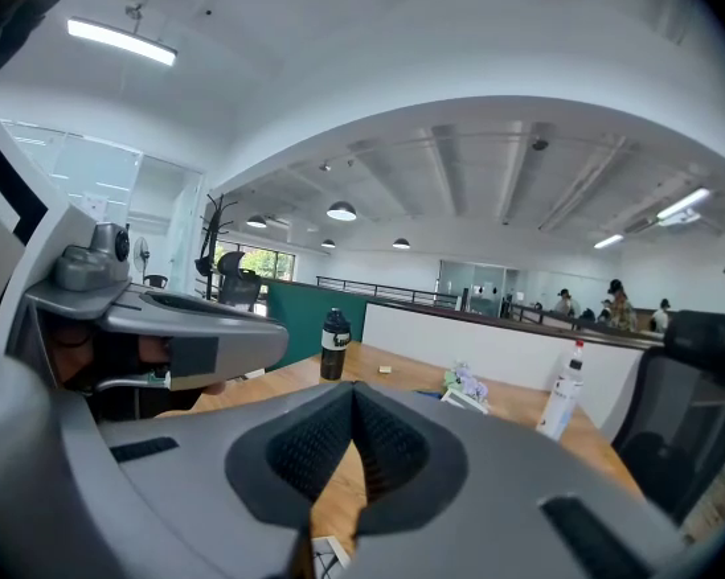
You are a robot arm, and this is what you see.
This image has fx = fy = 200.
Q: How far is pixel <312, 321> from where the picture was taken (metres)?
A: Roughly 1.081 m
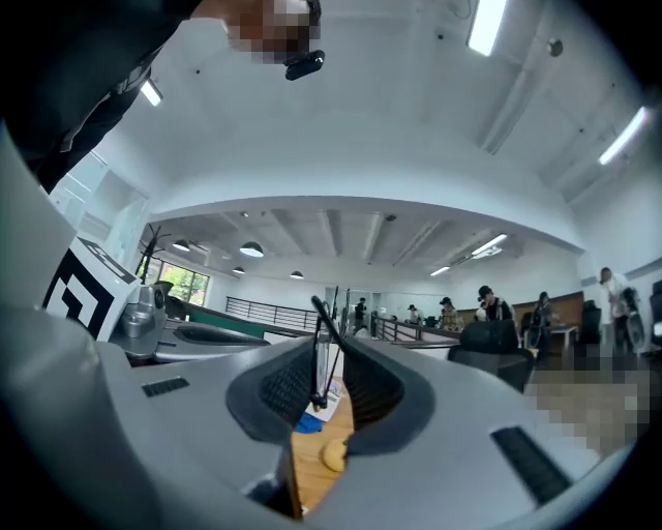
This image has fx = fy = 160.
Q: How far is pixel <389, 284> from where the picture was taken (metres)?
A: Roughly 5.298 m
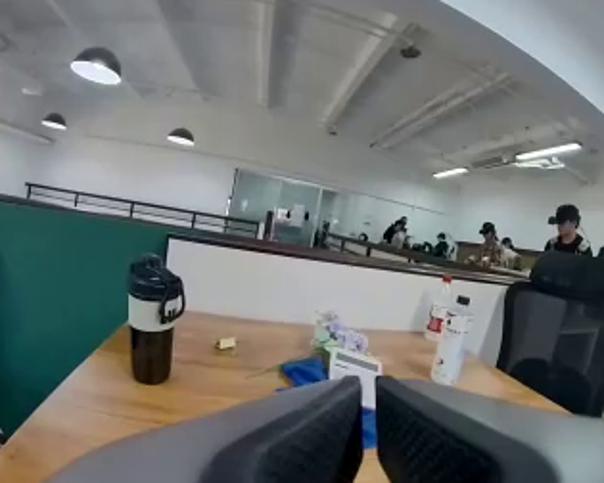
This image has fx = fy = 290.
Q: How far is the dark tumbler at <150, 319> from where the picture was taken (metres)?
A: Roughly 0.446 m
